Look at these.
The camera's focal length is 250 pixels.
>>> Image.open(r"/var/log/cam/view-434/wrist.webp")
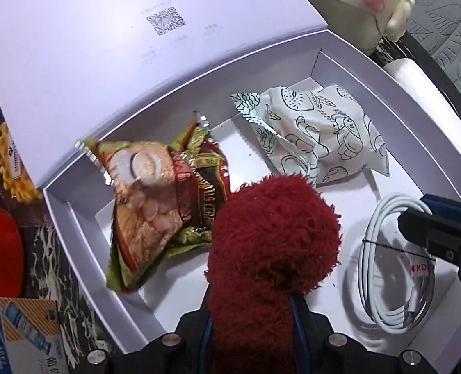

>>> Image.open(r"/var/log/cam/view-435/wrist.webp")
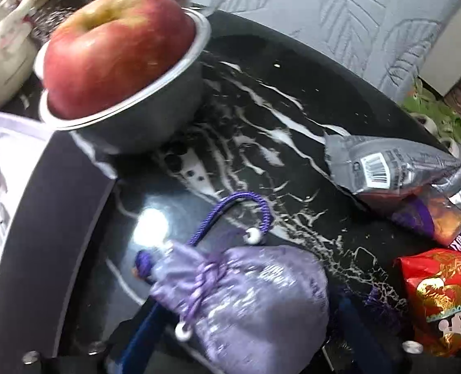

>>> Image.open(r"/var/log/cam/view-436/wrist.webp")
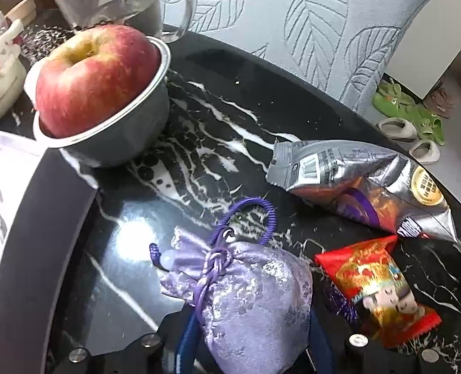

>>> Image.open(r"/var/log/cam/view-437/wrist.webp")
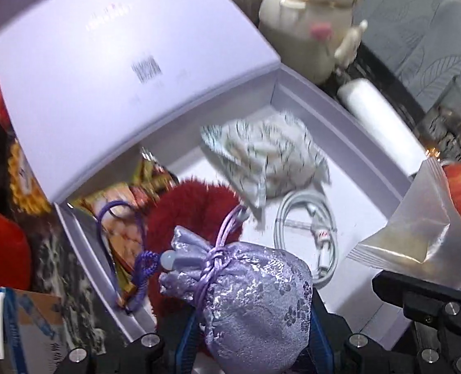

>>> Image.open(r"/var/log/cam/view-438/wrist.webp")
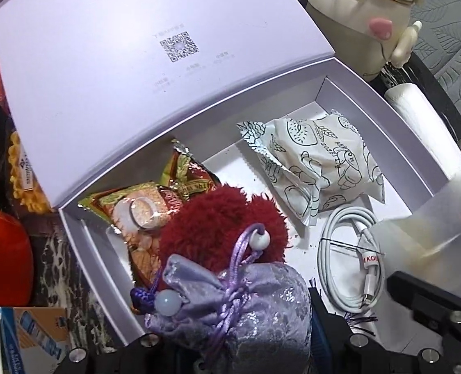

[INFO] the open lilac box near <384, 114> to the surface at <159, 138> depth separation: 2.4 cm
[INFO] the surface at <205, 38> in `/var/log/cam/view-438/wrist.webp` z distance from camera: 14.3 cm
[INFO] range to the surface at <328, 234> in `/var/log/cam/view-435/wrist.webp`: 12.2 cm
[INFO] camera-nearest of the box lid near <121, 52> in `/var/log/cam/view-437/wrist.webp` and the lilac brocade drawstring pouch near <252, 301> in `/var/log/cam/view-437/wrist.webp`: The lilac brocade drawstring pouch
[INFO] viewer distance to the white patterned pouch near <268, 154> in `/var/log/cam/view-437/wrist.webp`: 18.0 cm
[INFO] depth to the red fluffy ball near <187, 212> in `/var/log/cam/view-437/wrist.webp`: 11.9 cm
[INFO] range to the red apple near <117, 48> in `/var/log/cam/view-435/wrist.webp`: 8.1 cm
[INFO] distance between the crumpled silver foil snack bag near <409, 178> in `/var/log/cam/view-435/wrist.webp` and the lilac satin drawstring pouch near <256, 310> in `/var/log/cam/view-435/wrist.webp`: 8.0 cm
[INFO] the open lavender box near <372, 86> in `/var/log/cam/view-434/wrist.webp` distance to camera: 15.9 cm
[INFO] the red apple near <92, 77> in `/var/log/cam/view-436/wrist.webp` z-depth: 10.3 cm
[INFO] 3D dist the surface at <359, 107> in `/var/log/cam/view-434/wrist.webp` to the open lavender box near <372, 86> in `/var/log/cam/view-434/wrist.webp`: 4.1 cm
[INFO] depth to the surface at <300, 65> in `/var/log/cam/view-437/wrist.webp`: 23.8 cm
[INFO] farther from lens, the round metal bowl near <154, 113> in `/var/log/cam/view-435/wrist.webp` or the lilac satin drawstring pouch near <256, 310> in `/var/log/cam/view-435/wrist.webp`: The round metal bowl
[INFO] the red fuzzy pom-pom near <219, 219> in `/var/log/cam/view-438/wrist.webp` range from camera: 9.8 cm
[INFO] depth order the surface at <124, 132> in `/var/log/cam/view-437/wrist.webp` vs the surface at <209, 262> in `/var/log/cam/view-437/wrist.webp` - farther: The surface at <124, 132> in `/var/log/cam/view-437/wrist.webp`
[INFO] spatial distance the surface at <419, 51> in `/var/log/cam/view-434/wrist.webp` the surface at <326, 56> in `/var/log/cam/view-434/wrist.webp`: 24.0 cm
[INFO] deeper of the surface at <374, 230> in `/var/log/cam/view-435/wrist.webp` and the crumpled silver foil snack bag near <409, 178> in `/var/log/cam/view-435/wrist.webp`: The surface at <374, 230> in `/var/log/cam/view-435/wrist.webp`
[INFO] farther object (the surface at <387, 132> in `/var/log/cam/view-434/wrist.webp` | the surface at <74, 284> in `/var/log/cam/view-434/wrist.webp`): The surface at <387, 132> in `/var/log/cam/view-434/wrist.webp`
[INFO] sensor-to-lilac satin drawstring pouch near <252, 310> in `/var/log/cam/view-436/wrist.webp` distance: 8.1 cm
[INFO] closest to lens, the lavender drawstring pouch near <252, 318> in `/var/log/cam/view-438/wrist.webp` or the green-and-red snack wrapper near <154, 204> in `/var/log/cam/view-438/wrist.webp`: The lavender drawstring pouch
